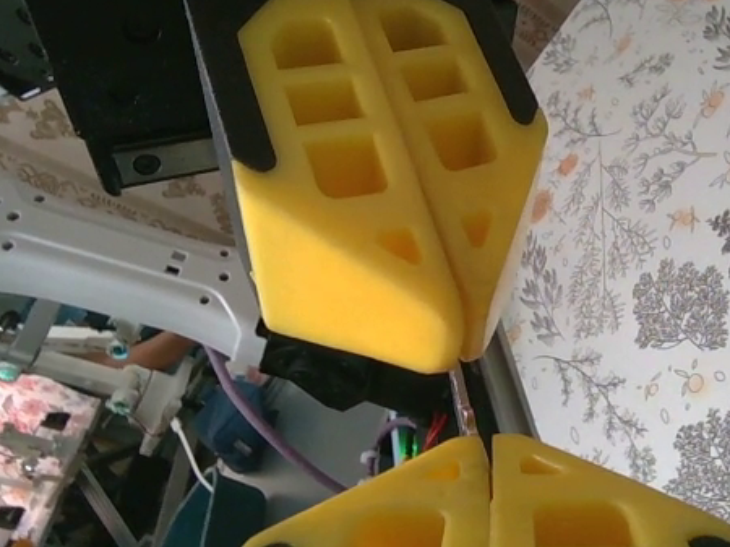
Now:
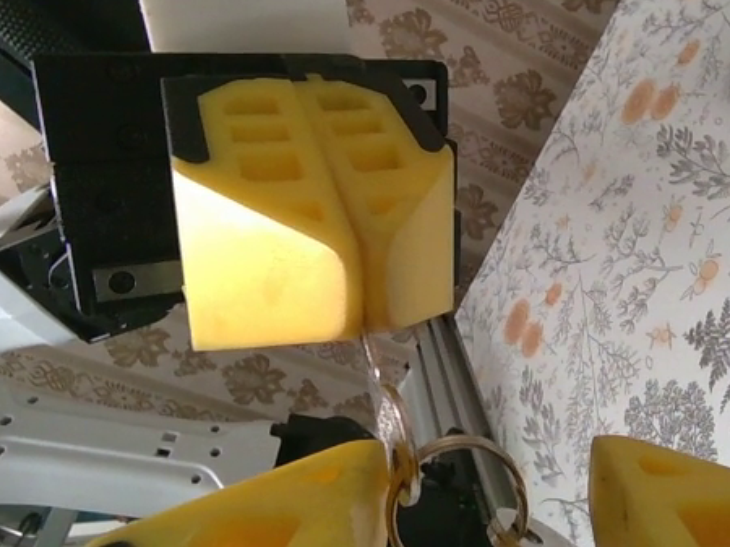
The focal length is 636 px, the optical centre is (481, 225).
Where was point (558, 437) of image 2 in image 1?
[559, 301]
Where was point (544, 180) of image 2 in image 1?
[568, 48]
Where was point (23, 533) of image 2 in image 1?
[3, 328]
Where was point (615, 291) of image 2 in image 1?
[638, 169]
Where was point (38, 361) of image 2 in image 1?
[20, 163]
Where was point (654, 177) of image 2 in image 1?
[697, 60]
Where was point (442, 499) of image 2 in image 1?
hidden
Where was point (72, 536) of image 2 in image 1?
[51, 337]
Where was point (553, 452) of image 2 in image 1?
[553, 314]
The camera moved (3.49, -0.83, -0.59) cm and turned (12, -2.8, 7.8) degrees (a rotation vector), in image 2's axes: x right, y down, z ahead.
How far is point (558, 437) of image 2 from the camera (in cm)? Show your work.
Match in image 1: (559, 301)
Lens distortion: small
Corrected for the turn = (559, 301) rotated by (-12, 2.8, -7.8) degrees = (615, 428)
Disparity in x = 615 - 558 = 57 px
Pixels from centre = 615 - 481 = 134 px
Depth = (focal length * move right - pixels from centre * move ahead) / disparity = (636 * 3.49 - 134 * (-0.59)) / 57 = (2219.64 - (-79.06)) / 57 = 2298.7 / 57 = 40.3 cm
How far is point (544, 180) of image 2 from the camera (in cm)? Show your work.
Match in image 1: (568, 48)
Lens distortion: small
Corrected for the turn = (568, 48) rotated by (-12, 2.8, -7.8) degrees = (581, 173)
Disparity in x = 581 - 544 = 37 px
Pixels from centre = 581 - 481 = 100 px
Depth = (focal length * move right - pixels from centre * move ahead) / disparity = (636 * 3.49 - 100 * (-0.59)) / 37 = (2219.64 - (-59)) / 37 = 2278.64 / 37 = 61.6 cm
